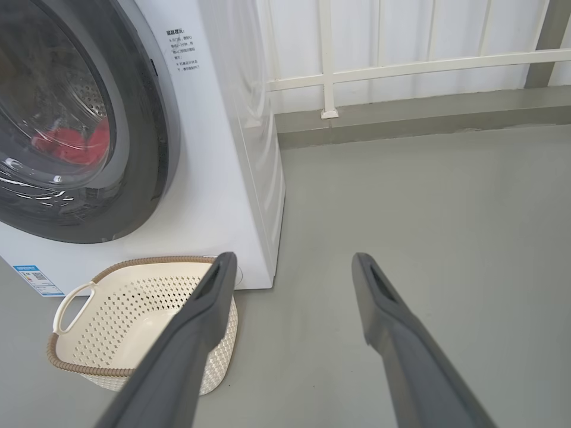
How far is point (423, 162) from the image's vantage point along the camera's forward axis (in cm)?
94.6

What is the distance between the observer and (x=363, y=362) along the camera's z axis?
47.9 centimetres

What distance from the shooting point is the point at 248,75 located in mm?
524

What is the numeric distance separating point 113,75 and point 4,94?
1.089 ft

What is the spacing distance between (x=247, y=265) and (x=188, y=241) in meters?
0.122

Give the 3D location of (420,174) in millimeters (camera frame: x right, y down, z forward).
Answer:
(414, -121, 895)

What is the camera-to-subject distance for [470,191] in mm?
795

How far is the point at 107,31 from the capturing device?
0.305 metres

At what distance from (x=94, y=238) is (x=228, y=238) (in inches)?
8.96

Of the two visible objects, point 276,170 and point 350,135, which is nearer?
point 276,170

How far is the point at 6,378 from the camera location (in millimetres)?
549

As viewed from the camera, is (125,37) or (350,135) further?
(350,135)

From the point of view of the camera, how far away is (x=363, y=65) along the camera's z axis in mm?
1148

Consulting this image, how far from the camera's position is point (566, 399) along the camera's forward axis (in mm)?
391

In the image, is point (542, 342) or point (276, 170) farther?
point (276, 170)

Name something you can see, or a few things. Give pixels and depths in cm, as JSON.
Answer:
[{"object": "white railing", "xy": [440, 63], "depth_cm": 105.3}]

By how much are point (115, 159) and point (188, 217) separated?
15.0 centimetres

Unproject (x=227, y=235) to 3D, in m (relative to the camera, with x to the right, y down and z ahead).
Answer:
(-0.105, 0.040, 0.527)
